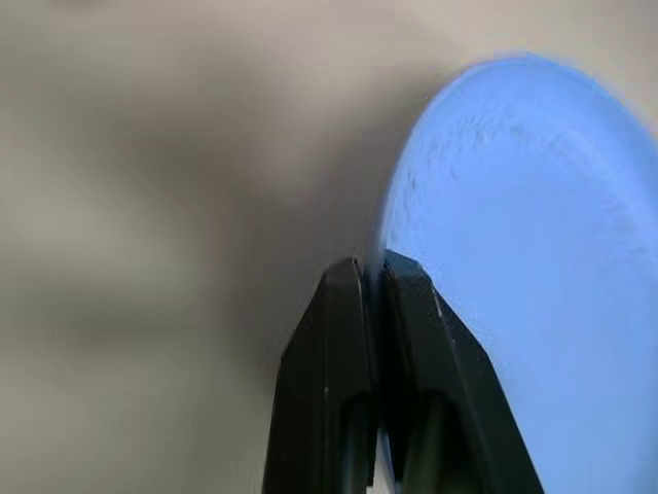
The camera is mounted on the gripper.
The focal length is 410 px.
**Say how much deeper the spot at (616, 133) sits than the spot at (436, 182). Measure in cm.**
The offset in depth of the spot at (616, 133) relative to the spot at (436, 182) is 5 cm.

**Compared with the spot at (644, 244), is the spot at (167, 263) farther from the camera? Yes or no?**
No

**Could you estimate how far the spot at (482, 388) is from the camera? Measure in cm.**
Along the camera's viewing axis, the spot at (482, 388) is 6 cm out.

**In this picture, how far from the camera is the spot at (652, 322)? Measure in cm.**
From the lens, the spot at (652, 322) is about 19 cm away.

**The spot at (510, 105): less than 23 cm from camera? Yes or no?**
Yes

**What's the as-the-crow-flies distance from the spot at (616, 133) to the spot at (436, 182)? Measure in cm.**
The spot at (616, 133) and the spot at (436, 182) are 12 cm apart.

